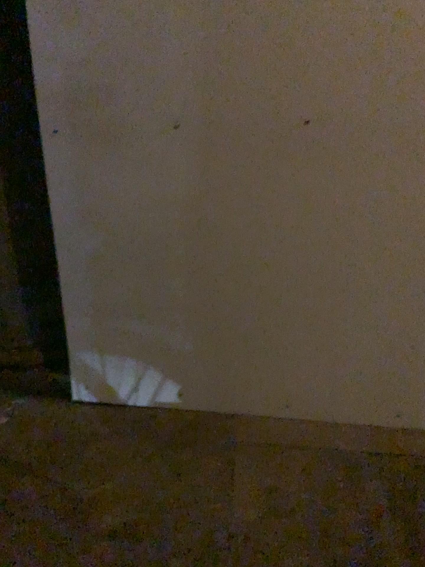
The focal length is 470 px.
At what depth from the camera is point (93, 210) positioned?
164 cm

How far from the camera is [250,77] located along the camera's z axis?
142 centimetres

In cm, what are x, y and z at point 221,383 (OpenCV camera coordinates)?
(4, 42, 186)

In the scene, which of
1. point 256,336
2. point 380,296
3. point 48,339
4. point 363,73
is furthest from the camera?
point 48,339

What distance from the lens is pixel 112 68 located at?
4.76ft

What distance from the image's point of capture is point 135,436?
1.75m

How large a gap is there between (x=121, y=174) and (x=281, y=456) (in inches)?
43.7

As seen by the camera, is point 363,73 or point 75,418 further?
point 75,418

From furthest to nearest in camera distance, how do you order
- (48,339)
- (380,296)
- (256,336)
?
(48,339) → (256,336) → (380,296)

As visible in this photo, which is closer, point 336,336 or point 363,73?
point 363,73

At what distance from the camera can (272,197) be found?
1559mm

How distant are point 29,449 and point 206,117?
4.28ft

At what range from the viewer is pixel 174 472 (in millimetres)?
1594

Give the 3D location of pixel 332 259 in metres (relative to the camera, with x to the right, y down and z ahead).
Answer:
(0.41, -0.06, 1.62)

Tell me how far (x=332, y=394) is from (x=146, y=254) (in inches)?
34.7

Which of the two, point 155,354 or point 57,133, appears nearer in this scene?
point 57,133

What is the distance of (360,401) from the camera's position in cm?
181

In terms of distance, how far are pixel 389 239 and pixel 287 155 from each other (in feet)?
1.45

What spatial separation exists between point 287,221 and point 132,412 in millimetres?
963

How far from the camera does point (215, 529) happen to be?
4.58 ft

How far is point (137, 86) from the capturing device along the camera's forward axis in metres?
1.46

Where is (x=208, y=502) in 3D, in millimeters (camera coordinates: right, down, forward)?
(-11, 703, 1479)

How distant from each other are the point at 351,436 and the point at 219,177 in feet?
3.47
